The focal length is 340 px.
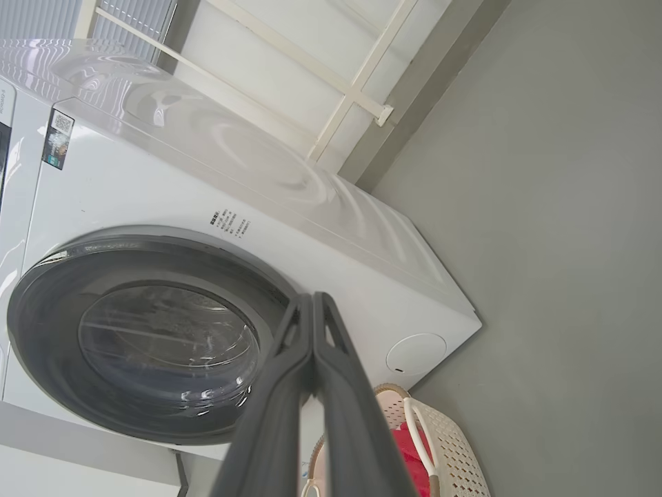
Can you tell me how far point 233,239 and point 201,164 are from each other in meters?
0.109

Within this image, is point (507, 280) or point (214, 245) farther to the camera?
point (507, 280)

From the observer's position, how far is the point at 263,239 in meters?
0.448

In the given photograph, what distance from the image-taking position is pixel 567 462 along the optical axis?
43.1cm

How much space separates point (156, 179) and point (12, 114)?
164 mm

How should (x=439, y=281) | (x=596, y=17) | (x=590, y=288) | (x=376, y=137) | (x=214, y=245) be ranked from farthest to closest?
(x=376, y=137)
(x=596, y=17)
(x=439, y=281)
(x=590, y=288)
(x=214, y=245)

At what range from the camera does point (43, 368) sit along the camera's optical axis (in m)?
0.460

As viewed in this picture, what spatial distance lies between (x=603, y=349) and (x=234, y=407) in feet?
1.900

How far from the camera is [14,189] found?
0.379 m

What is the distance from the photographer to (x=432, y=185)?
1030 millimetres

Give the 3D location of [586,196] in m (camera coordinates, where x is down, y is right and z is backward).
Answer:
(-0.084, 0.416, -0.590)

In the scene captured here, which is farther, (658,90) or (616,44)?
(616,44)

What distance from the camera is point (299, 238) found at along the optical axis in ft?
1.498

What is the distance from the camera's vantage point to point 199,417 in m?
0.597

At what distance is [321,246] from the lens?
466 millimetres

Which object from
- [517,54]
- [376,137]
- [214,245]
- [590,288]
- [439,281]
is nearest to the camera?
[214,245]

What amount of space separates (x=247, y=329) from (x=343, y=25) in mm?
1084

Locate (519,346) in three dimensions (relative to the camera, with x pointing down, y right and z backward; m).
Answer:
(0.160, 0.308, -0.568)

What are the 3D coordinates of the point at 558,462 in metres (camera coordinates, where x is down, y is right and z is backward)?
(0.279, 0.299, -0.438)

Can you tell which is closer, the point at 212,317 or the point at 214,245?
the point at 214,245

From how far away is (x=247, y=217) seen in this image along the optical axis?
43.5 centimetres

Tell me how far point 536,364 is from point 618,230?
8.94 inches

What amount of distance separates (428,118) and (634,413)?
1.060 m
